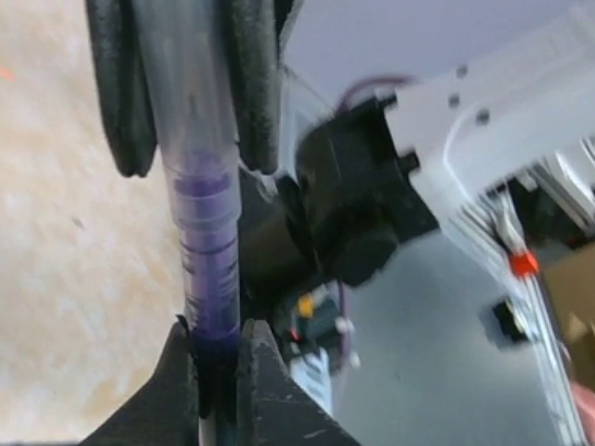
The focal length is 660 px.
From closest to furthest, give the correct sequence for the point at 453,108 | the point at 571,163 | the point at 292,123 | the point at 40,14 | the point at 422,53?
1. the point at 453,108
2. the point at 40,14
3. the point at 292,123
4. the point at 422,53
5. the point at 571,163

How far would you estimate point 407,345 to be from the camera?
59.7 cm

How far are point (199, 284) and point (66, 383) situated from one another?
0.237m

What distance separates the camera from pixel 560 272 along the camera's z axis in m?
4.207

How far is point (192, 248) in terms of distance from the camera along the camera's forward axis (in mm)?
106

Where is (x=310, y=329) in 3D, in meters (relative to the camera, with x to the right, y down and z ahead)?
(0.008, 0.082, 0.500)

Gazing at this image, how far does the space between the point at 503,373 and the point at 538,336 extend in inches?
4.24

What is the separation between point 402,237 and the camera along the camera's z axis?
0.391 meters

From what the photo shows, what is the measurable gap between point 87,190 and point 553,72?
267 millimetres

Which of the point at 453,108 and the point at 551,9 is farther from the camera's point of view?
the point at 551,9

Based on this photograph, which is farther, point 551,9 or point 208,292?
point 551,9

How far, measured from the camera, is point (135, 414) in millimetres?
89

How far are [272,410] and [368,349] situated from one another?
46.3 centimetres

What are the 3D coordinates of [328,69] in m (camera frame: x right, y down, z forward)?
(0.030, -0.163, 0.714)

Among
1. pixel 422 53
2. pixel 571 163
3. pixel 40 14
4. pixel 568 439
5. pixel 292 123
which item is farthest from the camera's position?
pixel 571 163

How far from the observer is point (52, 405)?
0.991 ft

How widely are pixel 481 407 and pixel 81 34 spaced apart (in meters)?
0.494

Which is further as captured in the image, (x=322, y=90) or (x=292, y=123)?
(x=322, y=90)

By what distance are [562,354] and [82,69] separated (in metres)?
0.732

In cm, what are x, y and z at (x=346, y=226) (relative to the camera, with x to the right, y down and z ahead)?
(2.7, 0.3, 38.3)

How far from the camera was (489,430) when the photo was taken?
636mm

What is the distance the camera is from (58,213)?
366mm

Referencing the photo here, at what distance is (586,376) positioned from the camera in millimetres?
2896
